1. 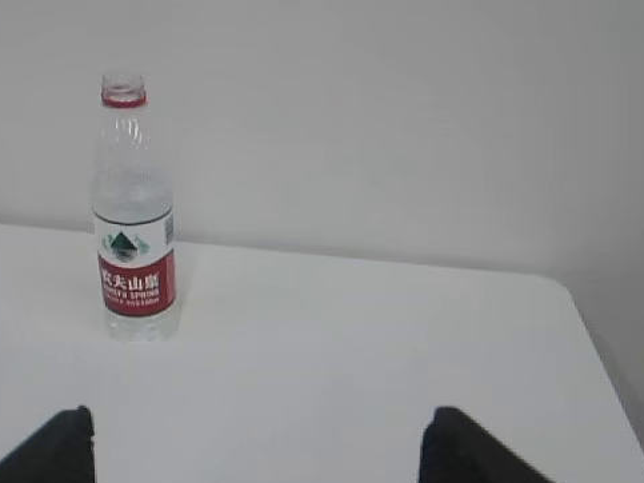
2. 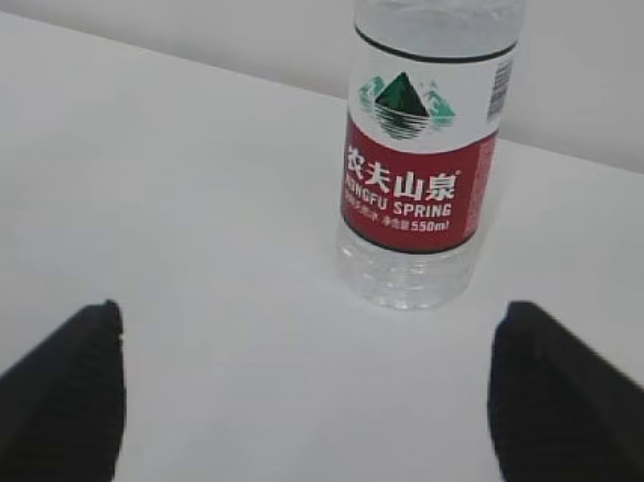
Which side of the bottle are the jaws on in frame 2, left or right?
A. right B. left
B
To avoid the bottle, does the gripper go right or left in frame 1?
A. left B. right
B
